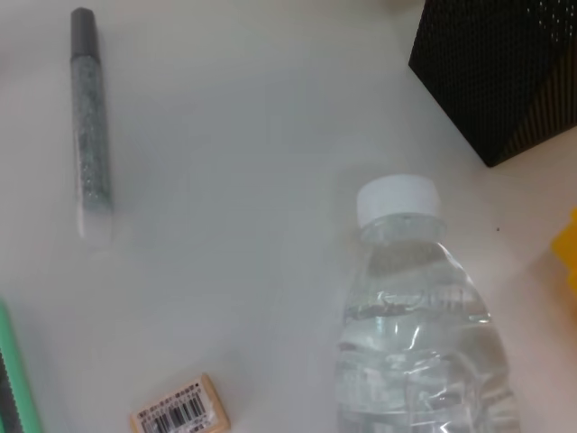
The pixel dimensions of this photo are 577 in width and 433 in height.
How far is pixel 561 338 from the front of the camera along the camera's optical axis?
0.22 meters

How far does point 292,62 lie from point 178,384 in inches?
6.46

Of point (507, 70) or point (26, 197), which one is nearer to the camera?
point (507, 70)

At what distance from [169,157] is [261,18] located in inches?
3.74

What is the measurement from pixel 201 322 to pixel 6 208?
0.337 ft

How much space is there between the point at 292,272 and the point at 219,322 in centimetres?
3.6

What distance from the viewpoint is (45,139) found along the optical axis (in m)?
0.26

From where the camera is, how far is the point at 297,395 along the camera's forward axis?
20.9cm

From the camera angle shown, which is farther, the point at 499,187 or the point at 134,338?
the point at 499,187

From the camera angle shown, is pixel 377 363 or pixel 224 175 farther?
pixel 224 175

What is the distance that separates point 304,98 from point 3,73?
15.1 centimetres

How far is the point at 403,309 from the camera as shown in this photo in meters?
0.21

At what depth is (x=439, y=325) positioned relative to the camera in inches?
8.00

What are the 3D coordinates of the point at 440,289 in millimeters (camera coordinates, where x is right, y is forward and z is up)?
(56, 210, -27)

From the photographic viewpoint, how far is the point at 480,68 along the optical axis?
22.7 cm

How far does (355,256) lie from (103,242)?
4.28 inches

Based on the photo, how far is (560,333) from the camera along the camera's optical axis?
0.720 feet

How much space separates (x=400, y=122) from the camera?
263 millimetres

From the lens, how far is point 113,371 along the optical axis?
21.3cm

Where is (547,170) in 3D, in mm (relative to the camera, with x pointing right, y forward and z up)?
(116, 252, 22)

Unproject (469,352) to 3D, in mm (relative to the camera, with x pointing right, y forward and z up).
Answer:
(64, 203, -50)
